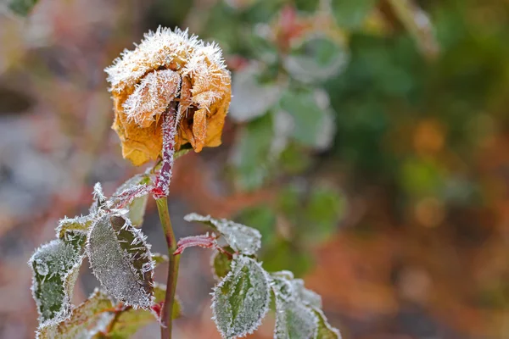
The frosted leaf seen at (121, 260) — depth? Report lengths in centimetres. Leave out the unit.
30.5
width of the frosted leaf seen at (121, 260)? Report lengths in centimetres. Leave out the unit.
2.2
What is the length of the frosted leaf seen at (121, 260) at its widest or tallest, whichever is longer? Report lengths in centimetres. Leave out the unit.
3.7
